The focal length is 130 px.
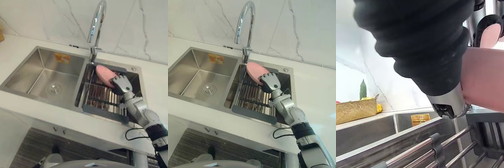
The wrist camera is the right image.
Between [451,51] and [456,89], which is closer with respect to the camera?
[451,51]

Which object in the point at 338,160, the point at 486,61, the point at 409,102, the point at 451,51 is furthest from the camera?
the point at 409,102

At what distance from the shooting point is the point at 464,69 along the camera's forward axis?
9.3 centimetres

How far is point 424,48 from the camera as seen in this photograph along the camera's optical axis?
5.7cm

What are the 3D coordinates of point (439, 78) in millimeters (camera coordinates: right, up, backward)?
(11, 3, -71)

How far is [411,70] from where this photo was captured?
0.219 ft

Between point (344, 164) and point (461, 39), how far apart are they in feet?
0.69

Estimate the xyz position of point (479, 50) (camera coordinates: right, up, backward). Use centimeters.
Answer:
(4.1, 2.3, -8.7)

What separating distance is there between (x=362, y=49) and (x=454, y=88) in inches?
36.71

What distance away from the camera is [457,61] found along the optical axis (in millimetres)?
67

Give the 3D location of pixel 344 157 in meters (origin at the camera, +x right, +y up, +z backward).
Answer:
(-0.104, -0.102, -0.182)

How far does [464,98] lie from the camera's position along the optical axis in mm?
100

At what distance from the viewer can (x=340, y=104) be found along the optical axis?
0.58 meters

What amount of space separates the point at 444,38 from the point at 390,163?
133mm

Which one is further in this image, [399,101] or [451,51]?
[399,101]

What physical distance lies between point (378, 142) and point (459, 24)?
0.23m

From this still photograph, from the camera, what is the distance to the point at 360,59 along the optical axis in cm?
93.6

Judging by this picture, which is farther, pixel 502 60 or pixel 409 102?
pixel 409 102

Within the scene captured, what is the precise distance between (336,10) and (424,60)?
40.00 inches

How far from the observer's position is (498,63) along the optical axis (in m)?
0.08

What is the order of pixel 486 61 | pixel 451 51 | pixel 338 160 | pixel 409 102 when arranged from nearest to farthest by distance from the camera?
pixel 451 51, pixel 486 61, pixel 338 160, pixel 409 102

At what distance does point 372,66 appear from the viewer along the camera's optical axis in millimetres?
763
